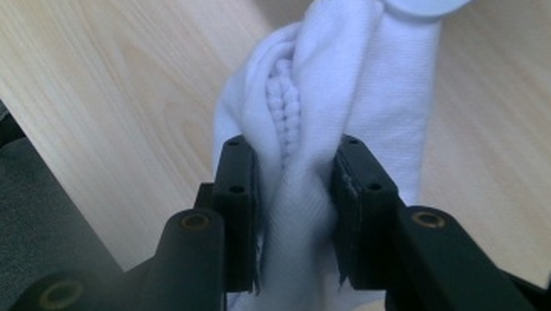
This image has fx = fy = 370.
From the look of it, the spot at (30, 229) is 248 mm from the camera.
Of the spot at (14, 94) and the spot at (394, 218), the more remote from the camera is the spot at (14, 94).
The straight-line distance between the spot at (159, 121) and the spot at (203, 231) is 131 mm.
The vector from the spot at (30, 229) to the spot at (267, 163) has a length of 231 mm.
The spot at (159, 121) has a depth from the camera of 186 mm.
The spot at (267, 163) is at a depth of 98 mm.
Relative to the camera, the spot at (203, 231) sits at a depth of 67 mm.
